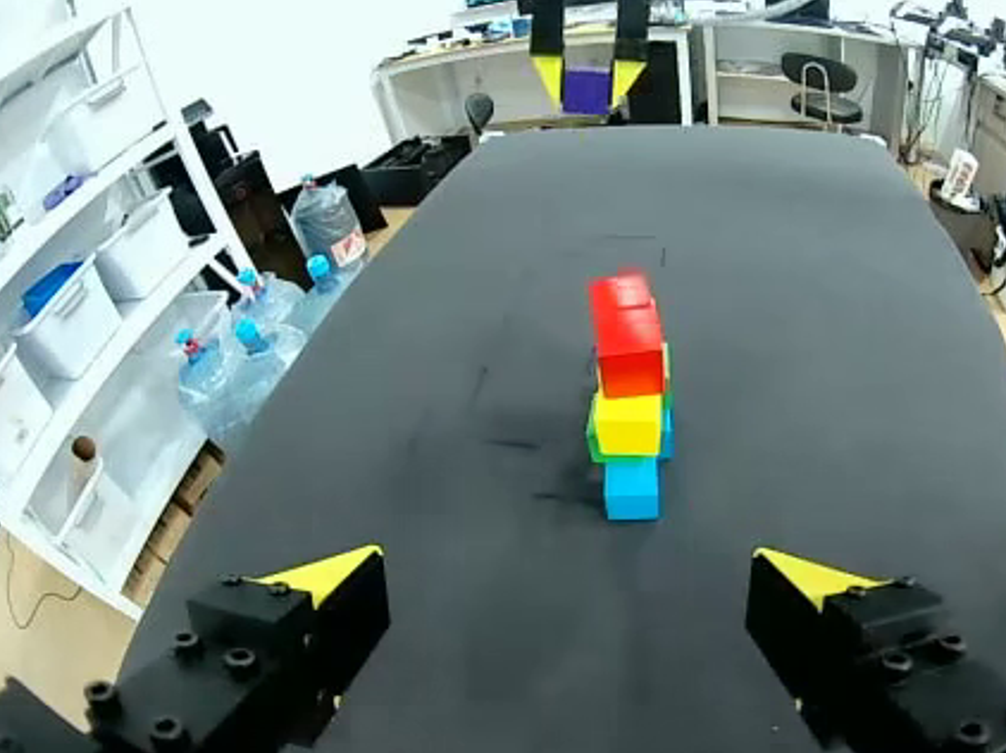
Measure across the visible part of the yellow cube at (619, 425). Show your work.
Actual size ≈ 3.3 cm
Endpoints: (594, 425), (661, 425)
Size in pixels = 661 - 594 = 67 px
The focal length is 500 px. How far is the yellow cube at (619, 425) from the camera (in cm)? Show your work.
Depth = focal length * actual size / size in pixels = 500 * 3.3 / 67 = 24.6 cm
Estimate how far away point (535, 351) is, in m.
0.411
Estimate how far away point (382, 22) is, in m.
2.393
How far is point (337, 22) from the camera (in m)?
2.085
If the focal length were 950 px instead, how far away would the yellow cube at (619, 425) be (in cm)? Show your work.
Depth = focal length * actual size / size in pixels = 950 * 3.3 / 67 = 46.8 cm
